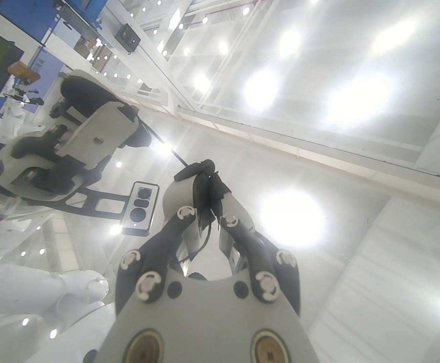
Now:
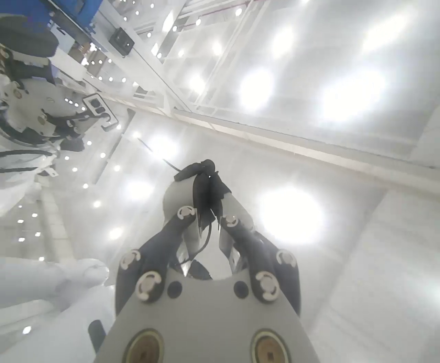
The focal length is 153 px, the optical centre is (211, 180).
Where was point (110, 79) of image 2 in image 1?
[115, 75]
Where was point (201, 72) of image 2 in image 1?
[207, 71]
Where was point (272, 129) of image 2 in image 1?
[276, 131]
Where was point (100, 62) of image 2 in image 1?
[105, 57]
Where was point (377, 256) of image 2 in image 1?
[379, 263]
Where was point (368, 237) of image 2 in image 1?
[370, 243]
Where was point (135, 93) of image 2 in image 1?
[139, 90]
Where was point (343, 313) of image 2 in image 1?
[341, 319]
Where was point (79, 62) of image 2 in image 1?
[84, 57]
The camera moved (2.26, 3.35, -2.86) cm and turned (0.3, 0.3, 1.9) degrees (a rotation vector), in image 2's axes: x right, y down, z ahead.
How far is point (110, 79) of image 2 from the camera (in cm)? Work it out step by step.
Match in image 1: (115, 75)
Lens distortion: small
With the camera's turn undone = (115, 75) rotated by (-0.3, -0.3, -1.9) degrees = (111, 79)
Parallax in x = 111 − 110 = 1 px, too small to triangulate
Depth by eye ≈ 594.9 cm
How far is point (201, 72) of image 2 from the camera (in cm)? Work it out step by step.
Match in image 1: (207, 71)
Lens distortion: small
With the camera's turn undone = (207, 71) rotated by (-0.3, -0.3, -1.9) degrees = (203, 72)
Parallax in x = 203 − 201 = 2 px, too small to triangulate
Depth by eye ≈ 506.5 cm
